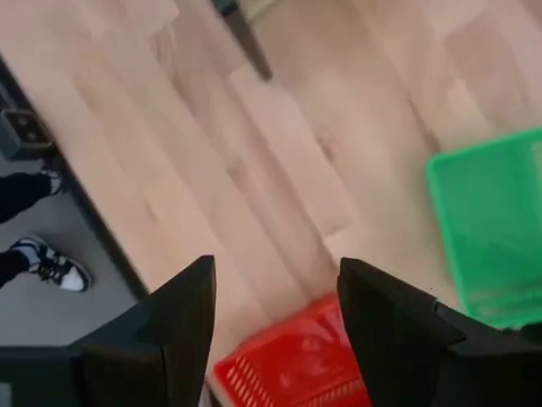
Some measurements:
**What distance is the spot at (45, 319) from the camera at?**
136.1 centimeters

**For the spot at (189, 256) and the spot at (358, 340), whose distance to the camera is larger?**
The spot at (189, 256)

**Say the depth of the spot at (147, 256).**
39.8 centimeters

**the depth at the spot at (488, 49)?**
34.1 centimeters

**Could you estimate how far the spot at (117, 39) is from the camera?**
37.1 centimeters

**how far is the spot at (52, 159) from the spot at (45, 319) in real life**
126.6 centimeters

**What is the depth value of the spot at (52, 159)?**
39.0 centimeters

